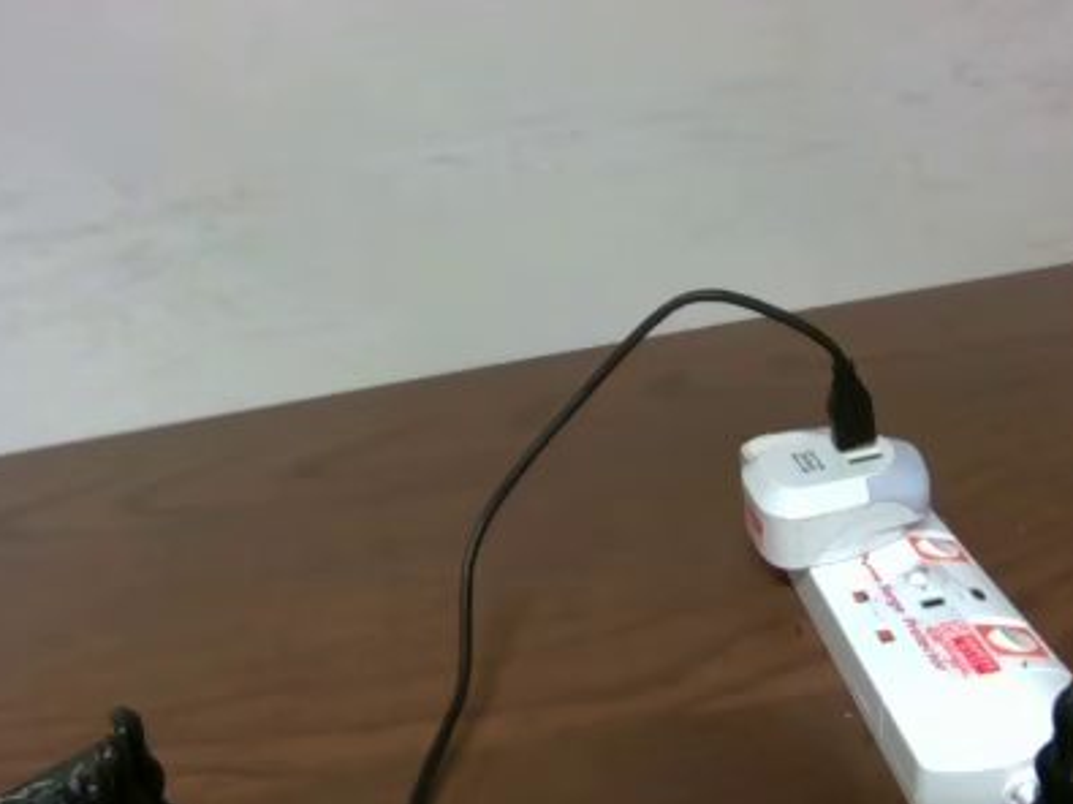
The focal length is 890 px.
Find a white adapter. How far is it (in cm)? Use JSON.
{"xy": [829, 501], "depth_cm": 32.9}
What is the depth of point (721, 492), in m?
0.442
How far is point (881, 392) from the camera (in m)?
0.505
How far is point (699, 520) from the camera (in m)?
0.424
